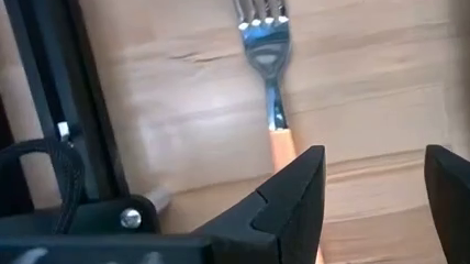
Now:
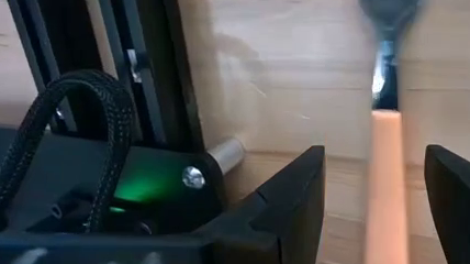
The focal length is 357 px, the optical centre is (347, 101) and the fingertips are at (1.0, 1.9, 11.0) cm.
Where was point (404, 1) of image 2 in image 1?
[277, 55]
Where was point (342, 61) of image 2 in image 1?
[241, 103]
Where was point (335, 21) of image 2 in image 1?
[232, 76]
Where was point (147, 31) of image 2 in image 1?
[78, 104]
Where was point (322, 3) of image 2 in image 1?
[221, 65]
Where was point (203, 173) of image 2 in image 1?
[140, 212]
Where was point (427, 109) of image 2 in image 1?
[305, 125]
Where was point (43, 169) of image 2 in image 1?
out of view
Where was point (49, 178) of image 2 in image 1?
out of view
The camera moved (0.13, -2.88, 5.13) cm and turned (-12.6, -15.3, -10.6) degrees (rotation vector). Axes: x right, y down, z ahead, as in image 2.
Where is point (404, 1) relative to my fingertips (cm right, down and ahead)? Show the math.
Same point in image 1: (277, 55)
Lens distortion: small
With the camera's turn undone = (277, 55) rotated by (12.6, 15.3, 10.6) degrees = (389, -31)
Parallax in y = -31 - 1 = -32 px
Pixels from centre = -31 - 101 = -132 px
Depth = (focal length × move down - pixels from centre × move ahead) / parallax = (357 × (-2.88) - (-132) × 5.13) / (-32) = (-1028.16 - (-677.16)) / (-32) = -351 / (-32) = 11.0 cm
Right of the camera = (x - centre x) × depth / focal length = (404 - 347) × 11.0 / 357 = 1.8 cm
Down from the camera = (y - centre y) × depth / focal length = (1 - 101) × 11.0 / 357 = -3.1 cm
Offset = (right, down, depth) - fingertips = (1.8, -3.1, 11.0) - (1.0, 1.9, 11.0) = (0.8, -5.0, 0.0) cm
Between the fingers? no
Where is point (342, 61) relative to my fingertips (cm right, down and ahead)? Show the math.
Same point in image 1: (241, 103)
Lens distortion: small
With the camera's turn undone = (241, 103) rotated by (12.6, 15.3, 10.6) degrees = (346, 14)
Parallax in y = 14 - 61 = -47 px
Pixels from centre = 14 - 101 = -87 px
Depth = (focal length × move down - pixels from centre × move ahead) / parallax = (357 × (-2.88) - (-87) × 5.13) / (-47) = (-1028.16 - (-446.31)) / (-47) = -581.85 / (-47) = 12.4 cm
Right of the camera = (x - centre x) × depth / focal length = (342 - 347) × 12.4 / 357 = -0.2 cm
Down from the camera = (y - centre y) × depth / focal length = (61 - 101) × 12.4 / 357 = -1.4 cm
Offset = (right, down, depth) - fingertips = (-0.2, -1.4, 12.4) - (1.0, 1.9, 11.0) = (-1.2, -3.3, 1.4) cm
Between the fingers? no
